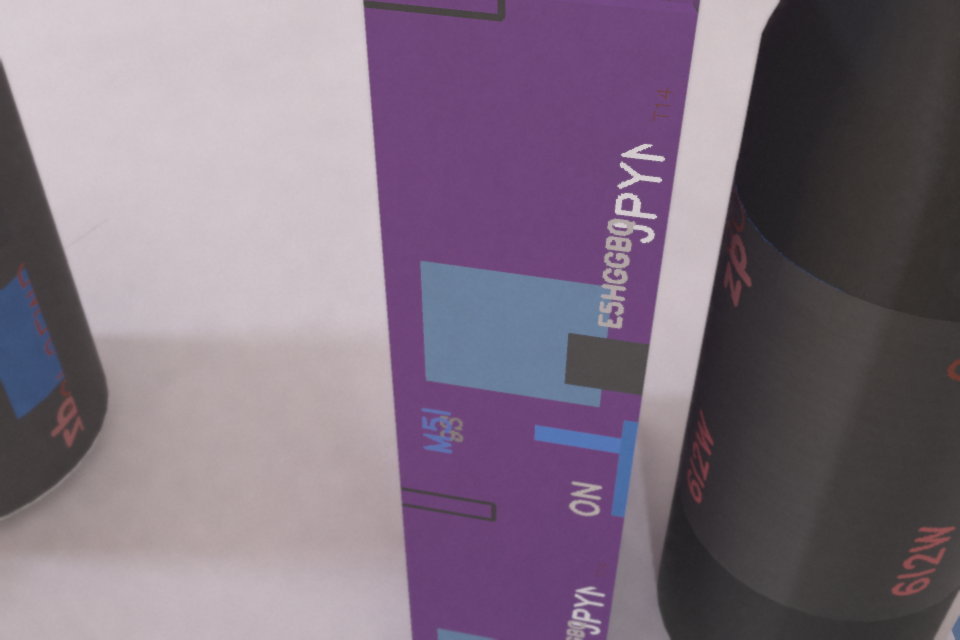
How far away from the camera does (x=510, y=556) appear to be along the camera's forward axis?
0.650 ft

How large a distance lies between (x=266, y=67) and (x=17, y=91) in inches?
3.65

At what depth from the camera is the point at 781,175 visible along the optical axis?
0.519 feet

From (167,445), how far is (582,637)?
12.9 cm

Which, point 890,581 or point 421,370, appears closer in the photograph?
point 421,370

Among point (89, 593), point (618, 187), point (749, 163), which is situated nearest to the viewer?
point (618, 187)

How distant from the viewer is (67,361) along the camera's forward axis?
26.3cm

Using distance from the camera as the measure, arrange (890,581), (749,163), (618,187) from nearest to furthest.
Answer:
1. (618,187)
2. (749,163)
3. (890,581)

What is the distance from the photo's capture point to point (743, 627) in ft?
0.714

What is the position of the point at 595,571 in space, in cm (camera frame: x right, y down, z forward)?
(2.0, 4.5, 19.6)

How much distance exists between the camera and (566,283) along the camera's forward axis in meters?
0.152

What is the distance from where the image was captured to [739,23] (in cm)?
45.4

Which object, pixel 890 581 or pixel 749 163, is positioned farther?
pixel 890 581

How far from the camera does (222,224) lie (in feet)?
1.166

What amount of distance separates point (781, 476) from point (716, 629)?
0.053m

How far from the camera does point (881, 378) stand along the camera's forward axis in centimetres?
16.3

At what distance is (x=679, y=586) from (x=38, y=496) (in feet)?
0.505

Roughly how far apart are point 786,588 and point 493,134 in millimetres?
111

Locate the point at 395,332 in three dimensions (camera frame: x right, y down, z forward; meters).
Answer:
(-0.013, 0.002, 0.166)

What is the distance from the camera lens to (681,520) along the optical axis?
225mm

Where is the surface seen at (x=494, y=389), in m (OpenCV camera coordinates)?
(0.002, 0.011, 0.170)

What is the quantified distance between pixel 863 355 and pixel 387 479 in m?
0.146

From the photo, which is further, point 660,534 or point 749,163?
point 660,534
